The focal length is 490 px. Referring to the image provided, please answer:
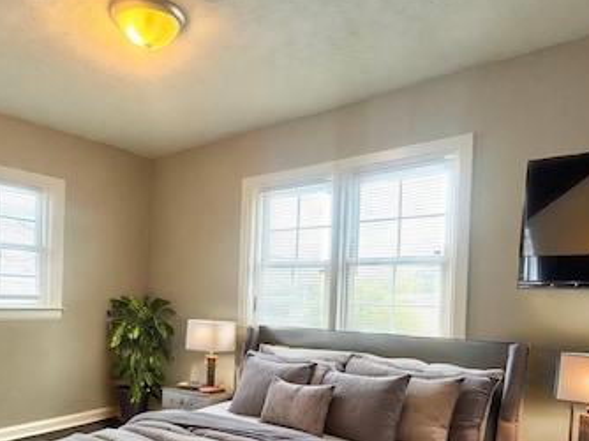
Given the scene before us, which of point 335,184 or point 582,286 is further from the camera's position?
point 335,184

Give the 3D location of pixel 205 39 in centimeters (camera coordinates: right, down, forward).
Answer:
(-55, -105, 313)

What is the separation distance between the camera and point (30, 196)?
4.41m

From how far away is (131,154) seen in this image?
5.30m

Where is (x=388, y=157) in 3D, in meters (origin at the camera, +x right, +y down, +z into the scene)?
(0.67, -0.42, 3.81)

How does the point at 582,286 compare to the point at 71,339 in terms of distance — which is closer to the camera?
the point at 582,286

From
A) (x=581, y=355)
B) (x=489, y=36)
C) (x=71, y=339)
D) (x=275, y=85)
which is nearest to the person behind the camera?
(x=581, y=355)

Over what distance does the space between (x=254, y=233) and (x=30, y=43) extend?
7.41 feet

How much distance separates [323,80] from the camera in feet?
12.1

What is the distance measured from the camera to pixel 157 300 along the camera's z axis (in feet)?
16.4

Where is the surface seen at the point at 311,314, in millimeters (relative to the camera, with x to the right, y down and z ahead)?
(128, 804, 4081)

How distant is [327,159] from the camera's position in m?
4.15

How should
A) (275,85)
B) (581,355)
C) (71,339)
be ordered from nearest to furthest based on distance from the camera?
1. (581,355)
2. (275,85)
3. (71,339)

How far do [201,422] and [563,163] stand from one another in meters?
2.55

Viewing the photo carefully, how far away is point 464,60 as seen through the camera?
11.4 ft

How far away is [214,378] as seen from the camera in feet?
14.3

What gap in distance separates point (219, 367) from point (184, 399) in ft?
2.14

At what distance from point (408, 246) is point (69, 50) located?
103 inches

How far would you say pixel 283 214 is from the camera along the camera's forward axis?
4.44m

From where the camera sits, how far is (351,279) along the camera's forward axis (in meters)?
3.93

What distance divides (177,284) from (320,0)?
10.5 ft

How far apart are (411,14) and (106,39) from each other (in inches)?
69.4
